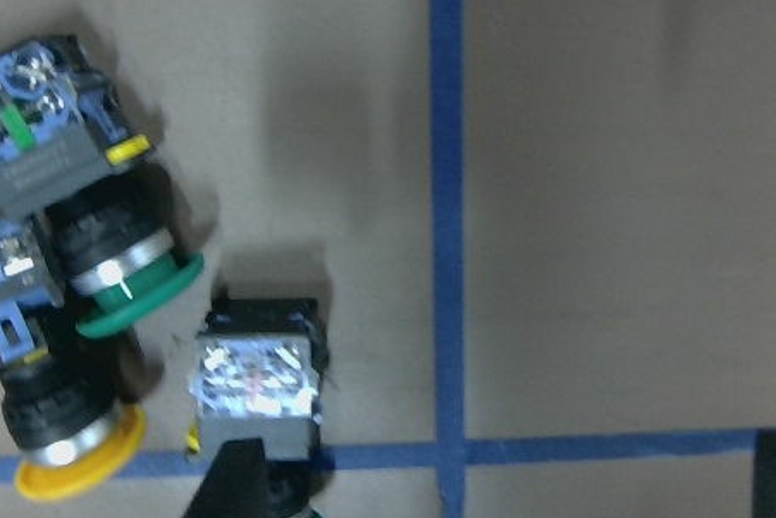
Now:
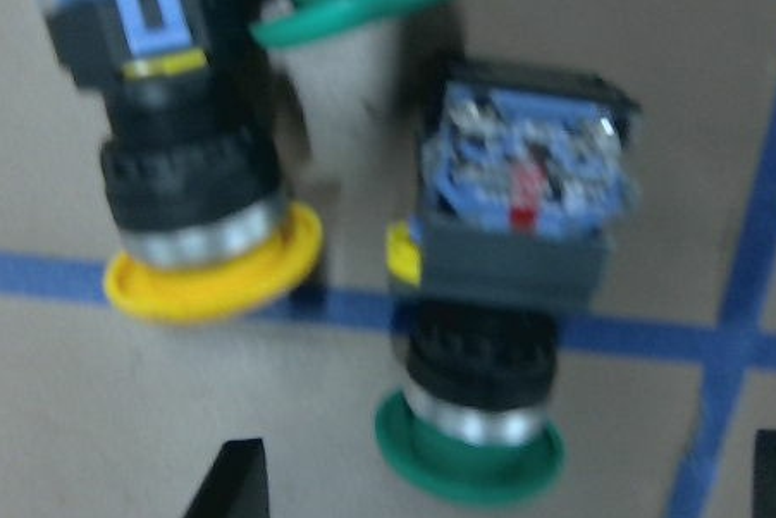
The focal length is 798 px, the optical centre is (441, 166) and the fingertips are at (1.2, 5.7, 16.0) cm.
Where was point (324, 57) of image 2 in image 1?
[143, 320]
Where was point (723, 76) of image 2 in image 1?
[395, 289]
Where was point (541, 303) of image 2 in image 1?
[278, 455]
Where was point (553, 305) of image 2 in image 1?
[286, 455]
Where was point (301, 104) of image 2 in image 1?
[138, 342]
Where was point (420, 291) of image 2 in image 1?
[203, 457]
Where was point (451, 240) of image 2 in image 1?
[215, 425]
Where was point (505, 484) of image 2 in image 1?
out of view
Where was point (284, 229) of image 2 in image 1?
[125, 425]
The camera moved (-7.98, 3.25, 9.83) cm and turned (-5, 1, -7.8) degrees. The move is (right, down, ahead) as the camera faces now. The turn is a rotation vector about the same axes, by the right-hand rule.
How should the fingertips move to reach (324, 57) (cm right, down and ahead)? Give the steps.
In image 1: (143, 320)
Lens distortion: small
Corrected for the turn = (143, 320) rotated by (5, -1, 7.8) degrees = (117, 207)
Shift in x = 117 − 324 = -207 px
Pixels from centre = 117 − 441 = -324 px
Depth = (focal length × move right − pixels from centre × move ahead) / shift = (798 × (-7.98) − (-324) × 9.83) / (-207) = (-6368.04 − (-3184.92)) / (-207) = -3183.12 / (-207) = 15.4 cm
Right of the camera = (x − centre x) × depth / focal length = (324 − 441) × 15.4 / 798 = -2.3 cm
Down from the camera = (y − centre y) × depth / focal length = (57 − 166) × 15.4 / 798 = -2.1 cm
Offset = (right, down, depth) − fingertips = (-2.3, -2.1, 15.4) − (1.2, 5.7, 16.0) = (-3.5, -7.8, -0.6) cm
Between the fingers? no
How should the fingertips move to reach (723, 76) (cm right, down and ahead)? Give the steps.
In image 1: (395, 289)
Lens distortion: small
Corrected for the turn = (395, 289) rotated by (5, -1, 7.8) degrees = (370, 211)
Shift in x = 370 − 723 = -353 px
Pixels from centre = 370 − 441 = -71 px
Depth = (focal length × move right − pixels from centre × move ahead) / shift = (798 × (-7.98) − (-71) × 9.83) / (-353) = (-6368.04 − (-697.93)) / (-353) = -5670.11 / (-353) = 16.1 cm
Right of the camera = (x − centre x) × depth / focal length = (723 − 441) × 16.1 / 798 = 5.7 cm
Down from the camera = (y − centre y) × depth / focal length = (76 − 166) × 16.1 / 798 = -1.8 cm
Offset = (right, down, depth) − fingertips = (5.7, -1.8, 16.1) − (1.2, 5.7, 16.0) = (4.5, -7.5, 0.1) cm
Between the fingers? no
